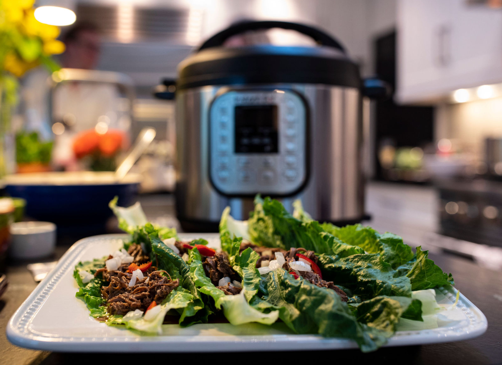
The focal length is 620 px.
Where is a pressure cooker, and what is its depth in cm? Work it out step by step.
Pixel: (270, 127)
Opposite edges: (178, 148), (384, 91)
Size in pixels = √((384 - 178)² + (148 - 91)²) = 214 px
Real size ≈ 29.7 cm
Distance from the camera = focal length · real size / size in pixels = 620 · 29.7 / 214 = 86.0 cm
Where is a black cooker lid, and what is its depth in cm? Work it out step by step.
Pixel: (268, 60)
Opposite edges: (179, 63), (351, 60)
Size in pixels = √((351 - 179)² + (63 - 60)²) = 172 px
Real size ≈ 23.6 cm
Distance from the camera = focal length · real size / size in pixels = 620 · 23.6 / 172 = 85.1 cm
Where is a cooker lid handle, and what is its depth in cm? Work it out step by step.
Pixel: (268, 25)
Opposite edges: (204, 42), (341, 43)
Size in pixels = √((341 - 204)² + (43 - 42)²) = 137 px
Real size ≈ 19.6 cm
Distance from the camera = focal length · real size / size in pixels = 620 · 19.6 / 137 = 88.7 cm
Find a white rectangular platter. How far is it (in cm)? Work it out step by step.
Pixel: (90, 335)
Opposite edges: (17, 310), (477, 335)
Size in pixels = √((477 - 17)² + (335 - 310)²) = 461 px
Real size ≈ 37.0 cm
Distance from the camera = focal length · real size / size in pixels = 620 · 37.0 / 461 = 49.8 cm
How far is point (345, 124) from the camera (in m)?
0.872
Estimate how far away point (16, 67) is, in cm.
104.9
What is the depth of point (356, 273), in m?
0.557
